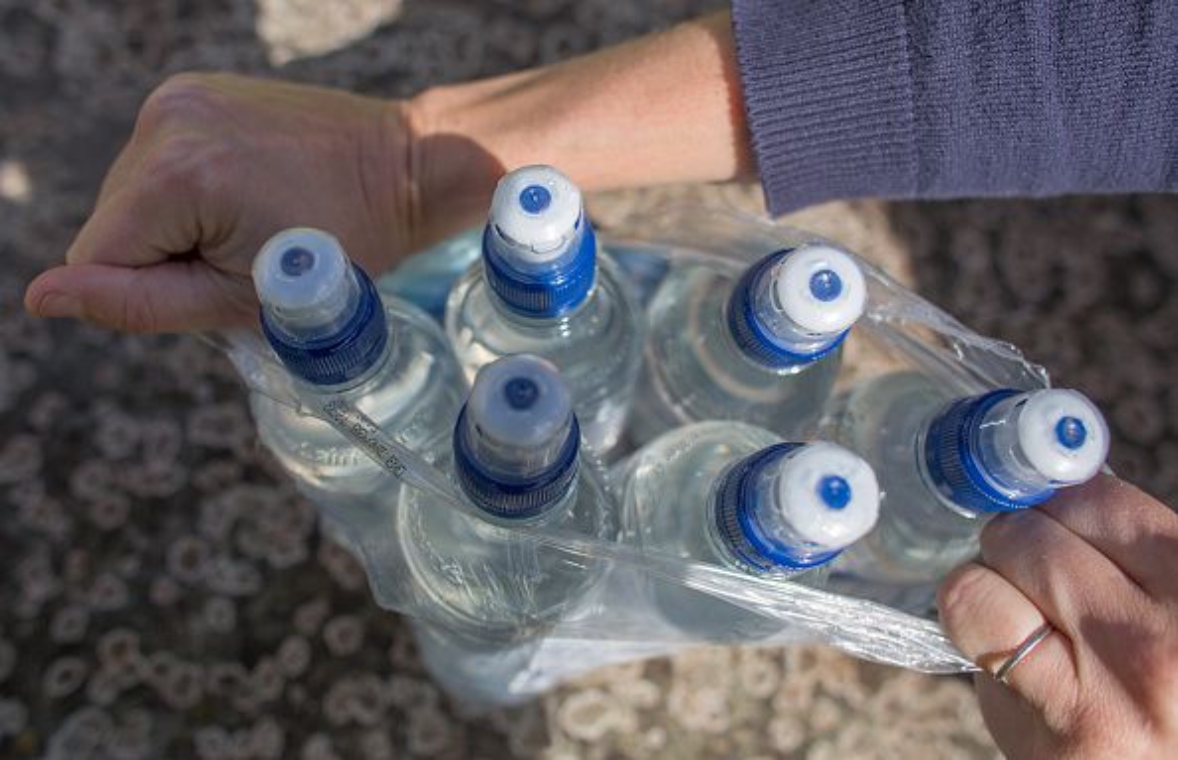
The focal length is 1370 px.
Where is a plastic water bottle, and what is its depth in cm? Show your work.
Position in the image: (498, 558)
Endpoints: (471, 697), (542, 360)
Size in pixels = sqrt((542 - 471)^2 + (697 - 360)^2) = 344 px
True size ≈ 10.5 cm
Depth = focal length * true size / size in pixels = 1370 * 10.5 / 344 = 41.8 cm
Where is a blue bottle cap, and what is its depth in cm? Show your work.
Position in the image: (516, 439)
Endpoints: (512, 518), (522, 354)
Size in pixels = sqrt((522 - 512)^2 + (518 - 354)^2) = 164 px
True size ≈ 3.9 cm
Depth = focal length * true size / size in pixels = 1370 * 3.9 / 164 = 32.6 cm
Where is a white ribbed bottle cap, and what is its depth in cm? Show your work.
Position in the image: (827, 495)
Endpoints: (794, 453), (861, 536)
Size in pixels = sqrt((861 - 794)^2 + (536 - 453)^2) = 107 px
True size ≈ 2.7 cm
Depth = focal length * true size / size in pixels = 1370 * 2.7 / 107 = 34.6 cm
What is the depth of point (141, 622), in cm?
55.0
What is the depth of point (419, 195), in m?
0.48
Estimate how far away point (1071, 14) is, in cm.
42.0
